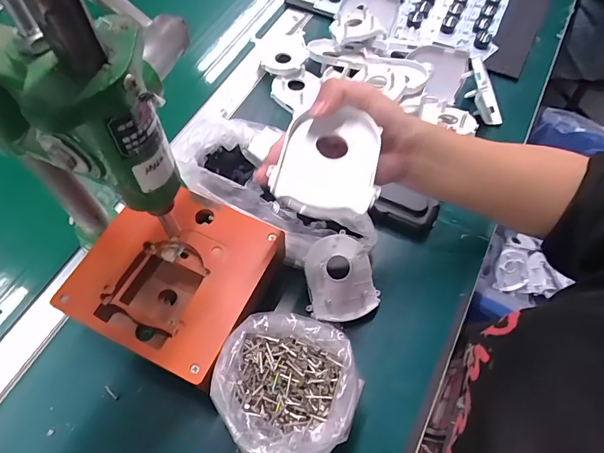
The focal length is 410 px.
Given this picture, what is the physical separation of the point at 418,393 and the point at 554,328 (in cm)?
16.2

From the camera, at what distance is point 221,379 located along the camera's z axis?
305 millimetres

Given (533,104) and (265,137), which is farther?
(533,104)

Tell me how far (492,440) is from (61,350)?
37.3 cm

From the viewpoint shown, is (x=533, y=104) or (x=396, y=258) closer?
(x=396, y=258)

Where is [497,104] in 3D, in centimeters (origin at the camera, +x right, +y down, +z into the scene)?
(24.8, -15.4, 54.0)

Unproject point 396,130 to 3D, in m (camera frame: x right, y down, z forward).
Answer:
(0.071, -0.072, 0.315)

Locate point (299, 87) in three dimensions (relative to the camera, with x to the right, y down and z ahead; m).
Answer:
(-0.004, -0.183, 0.555)

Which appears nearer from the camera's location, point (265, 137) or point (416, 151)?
point (416, 151)

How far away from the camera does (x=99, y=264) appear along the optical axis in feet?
1.16

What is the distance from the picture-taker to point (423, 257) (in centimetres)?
44.6

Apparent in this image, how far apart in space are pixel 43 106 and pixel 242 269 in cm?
21.2

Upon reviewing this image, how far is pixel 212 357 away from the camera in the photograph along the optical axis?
0.32 m

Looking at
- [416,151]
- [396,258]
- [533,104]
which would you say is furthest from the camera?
[533,104]

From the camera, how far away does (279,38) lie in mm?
580

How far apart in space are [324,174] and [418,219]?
19.5 centimetres

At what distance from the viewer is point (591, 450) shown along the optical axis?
211 mm

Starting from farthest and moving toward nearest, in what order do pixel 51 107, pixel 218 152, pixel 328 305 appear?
pixel 218 152 → pixel 328 305 → pixel 51 107

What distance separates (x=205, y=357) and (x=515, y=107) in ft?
1.63

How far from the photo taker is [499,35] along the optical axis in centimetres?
59.6

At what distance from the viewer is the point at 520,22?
2.054ft

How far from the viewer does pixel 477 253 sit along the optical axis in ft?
1.46

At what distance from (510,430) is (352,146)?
20.6 centimetres
